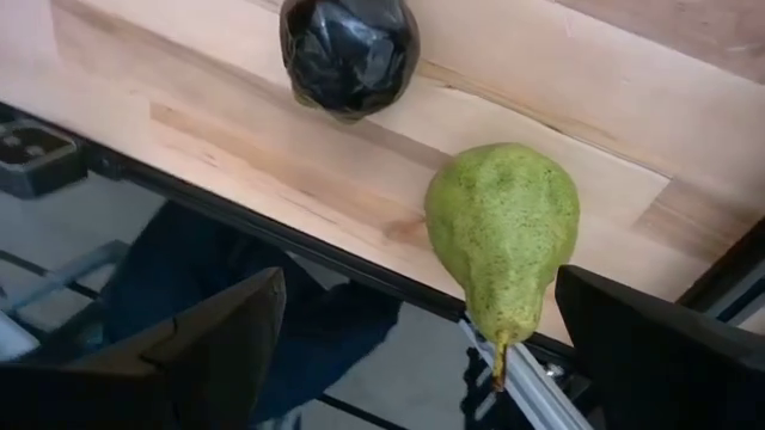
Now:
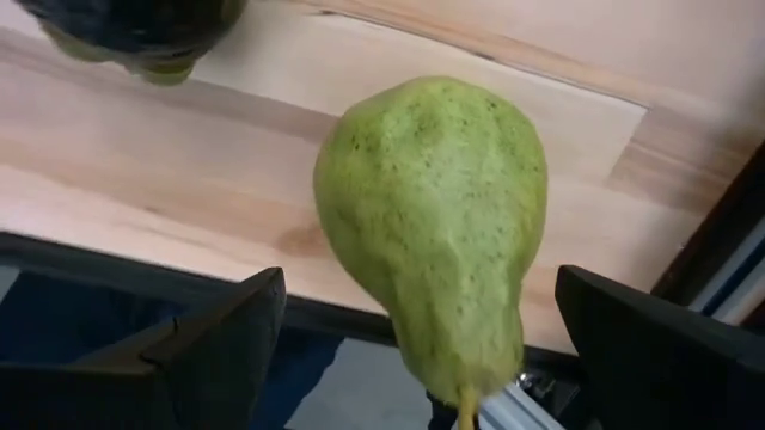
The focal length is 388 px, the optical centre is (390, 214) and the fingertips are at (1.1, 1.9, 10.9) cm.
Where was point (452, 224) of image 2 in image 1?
[510, 240]
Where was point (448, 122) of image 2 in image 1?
[519, 179]
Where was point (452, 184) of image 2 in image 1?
[514, 217]
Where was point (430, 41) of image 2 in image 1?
[518, 114]
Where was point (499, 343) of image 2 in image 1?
[526, 310]
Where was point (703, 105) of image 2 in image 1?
[716, 184]
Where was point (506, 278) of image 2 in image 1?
[537, 276]
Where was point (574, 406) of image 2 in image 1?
[583, 398]
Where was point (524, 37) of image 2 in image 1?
[584, 119]
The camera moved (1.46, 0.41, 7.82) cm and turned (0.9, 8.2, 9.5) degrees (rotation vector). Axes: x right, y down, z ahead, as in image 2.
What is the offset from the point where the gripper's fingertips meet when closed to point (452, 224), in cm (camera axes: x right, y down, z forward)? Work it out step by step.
Match in image 1: (510, 240)
Lens distortion: small
With the camera's turn undone = (510, 240) rotated by (-0.9, -8.2, -9.5) degrees = (455, 230)
Shift in y = 230 - 224 = 6 px, too small to triangulate
Depth ~ 9.5 cm
Right of the camera = (x - centre x) * depth / focal length = (452 - 390) * 9.5 / 388 = 1.5 cm
Down from the camera = (y - centre y) * depth / focal length = (224 - 214) * 9.5 / 388 = 0.2 cm
Offset = (right, down, depth) - fingertips = (1.5, 0.2, 9.5) - (1.1, 1.9, 10.9) = (0.4, -1.7, -1.4) cm
Between the fingers? no
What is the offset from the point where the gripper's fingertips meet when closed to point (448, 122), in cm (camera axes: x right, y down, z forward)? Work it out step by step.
Match in image 1: (519, 179)
Lens distortion: small
With the camera's turn undone = (519, 179) rotated by (-0.9, -8.2, -9.5) degrees = (453, 171)
Shift in y = 171 - 122 = 49 px
Pixels from centre = 171 - 214 = -43 px
Depth = (focal length * move down - pixels from centre * move ahead) / shift = (388 * 0.41 - (-43) * 7.82) / 49 = (159.08 - (-336.26)) / 49 = 495.34 / 49 = 10.1 cm
Right of the camera = (x - centre x) * depth / focal length = (448 - 390) * 10.1 / 388 = 1.5 cm
Down from the camera = (y - centre y) * depth / focal length = (122 - 214) * 10.1 / 388 = -2.4 cm
Offset = (right, down, depth) - fingertips = (1.5, -2.4, 10.1) - (1.1, 1.9, 10.9) = (0.4, -4.3, -0.8) cm
Between the fingers? no
